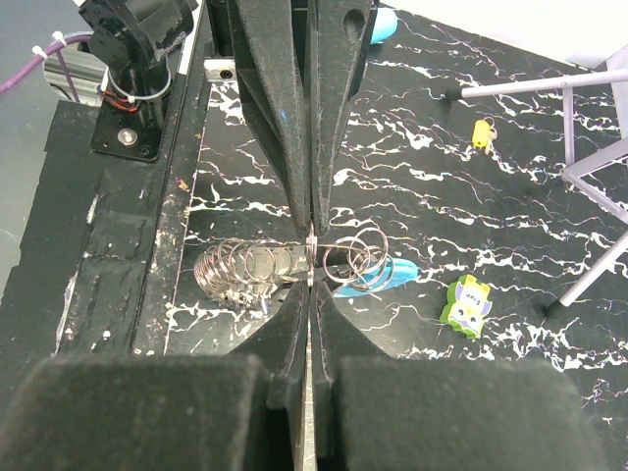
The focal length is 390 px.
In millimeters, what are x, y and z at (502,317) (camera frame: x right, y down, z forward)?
(250, 103, 507)

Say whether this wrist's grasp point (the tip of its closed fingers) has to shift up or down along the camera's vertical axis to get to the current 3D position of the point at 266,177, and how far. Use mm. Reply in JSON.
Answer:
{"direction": "up", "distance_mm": 95}

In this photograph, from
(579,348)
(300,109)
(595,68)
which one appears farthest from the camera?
(595,68)

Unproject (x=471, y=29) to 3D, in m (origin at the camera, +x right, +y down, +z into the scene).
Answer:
(0.266, -0.355, 0.646)

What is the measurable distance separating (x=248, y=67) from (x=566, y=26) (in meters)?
0.758

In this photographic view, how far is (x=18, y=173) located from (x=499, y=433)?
488 mm

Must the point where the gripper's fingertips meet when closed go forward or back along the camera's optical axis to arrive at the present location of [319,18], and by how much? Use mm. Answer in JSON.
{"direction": "back", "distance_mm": 19}

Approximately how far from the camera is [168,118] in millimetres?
453

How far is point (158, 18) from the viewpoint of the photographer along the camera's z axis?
34.0 centimetres

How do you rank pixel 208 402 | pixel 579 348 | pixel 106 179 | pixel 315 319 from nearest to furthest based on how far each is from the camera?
1. pixel 208 402
2. pixel 315 319
3. pixel 106 179
4. pixel 579 348

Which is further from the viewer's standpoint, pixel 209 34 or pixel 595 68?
pixel 595 68

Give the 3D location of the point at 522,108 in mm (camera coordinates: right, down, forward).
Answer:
(343, -216, 629)

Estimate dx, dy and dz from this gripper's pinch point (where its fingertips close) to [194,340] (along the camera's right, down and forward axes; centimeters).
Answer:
(-12.1, 8.5, 24.5)

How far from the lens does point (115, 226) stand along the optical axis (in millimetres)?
405

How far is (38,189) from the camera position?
39.1cm

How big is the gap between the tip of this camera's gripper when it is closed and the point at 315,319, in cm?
4.6

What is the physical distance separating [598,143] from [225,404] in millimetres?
822

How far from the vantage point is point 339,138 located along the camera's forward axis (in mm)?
148

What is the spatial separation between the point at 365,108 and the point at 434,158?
0.121 meters

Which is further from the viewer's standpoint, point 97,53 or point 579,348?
point 579,348

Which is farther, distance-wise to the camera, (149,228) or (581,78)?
(581,78)

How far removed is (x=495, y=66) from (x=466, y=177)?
0.759ft

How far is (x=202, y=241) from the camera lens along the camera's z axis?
42.4 centimetres

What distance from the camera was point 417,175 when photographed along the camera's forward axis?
531mm

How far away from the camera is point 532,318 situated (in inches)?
20.47

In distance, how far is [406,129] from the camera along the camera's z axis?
54.8 centimetres

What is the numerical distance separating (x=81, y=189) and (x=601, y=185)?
761 millimetres
